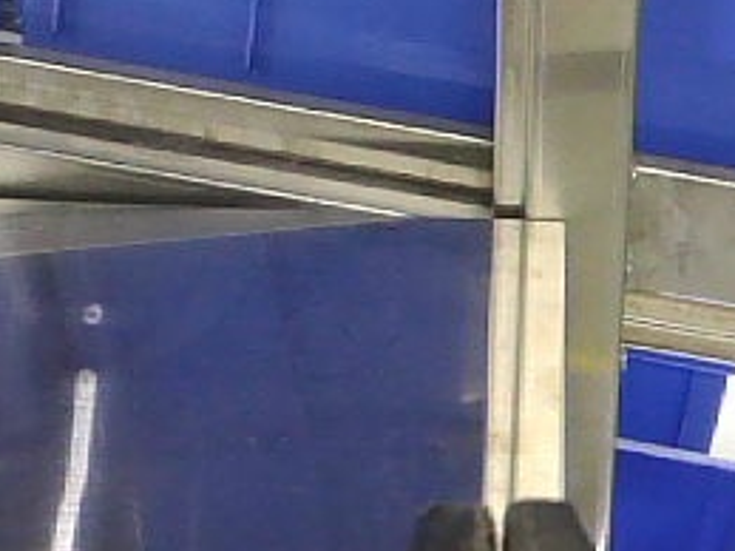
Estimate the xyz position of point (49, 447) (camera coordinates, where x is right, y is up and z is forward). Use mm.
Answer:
(-100, -55, 462)

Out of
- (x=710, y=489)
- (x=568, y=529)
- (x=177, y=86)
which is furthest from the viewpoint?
(x=710, y=489)

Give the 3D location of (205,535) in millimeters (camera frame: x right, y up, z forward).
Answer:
(-46, -75, 414)

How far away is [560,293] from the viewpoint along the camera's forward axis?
58.2 cm

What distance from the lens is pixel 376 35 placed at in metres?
0.730

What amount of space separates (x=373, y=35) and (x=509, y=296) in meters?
0.212

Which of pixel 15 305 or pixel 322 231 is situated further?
pixel 322 231

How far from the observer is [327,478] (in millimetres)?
442

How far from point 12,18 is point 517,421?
43.1cm

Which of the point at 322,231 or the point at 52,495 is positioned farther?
the point at 322,231

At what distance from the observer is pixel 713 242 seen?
71.1cm

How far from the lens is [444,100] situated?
29.08 inches

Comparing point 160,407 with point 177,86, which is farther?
point 177,86

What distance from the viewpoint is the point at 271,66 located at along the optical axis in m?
0.746

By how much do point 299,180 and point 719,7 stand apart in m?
0.230

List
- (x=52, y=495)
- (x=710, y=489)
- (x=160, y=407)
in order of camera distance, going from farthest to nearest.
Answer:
1. (x=710, y=489)
2. (x=160, y=407)
3. (x=52, y=495)

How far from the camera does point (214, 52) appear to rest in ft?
2.454

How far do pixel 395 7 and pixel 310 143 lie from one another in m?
0.085

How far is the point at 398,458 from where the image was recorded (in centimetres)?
45.4

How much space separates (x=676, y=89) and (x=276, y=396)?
32.9 centimetres

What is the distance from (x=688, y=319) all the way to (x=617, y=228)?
0.117 metres

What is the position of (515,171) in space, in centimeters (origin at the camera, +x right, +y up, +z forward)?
(6.9, 4.9, 65.6)

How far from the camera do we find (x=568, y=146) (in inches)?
25.31
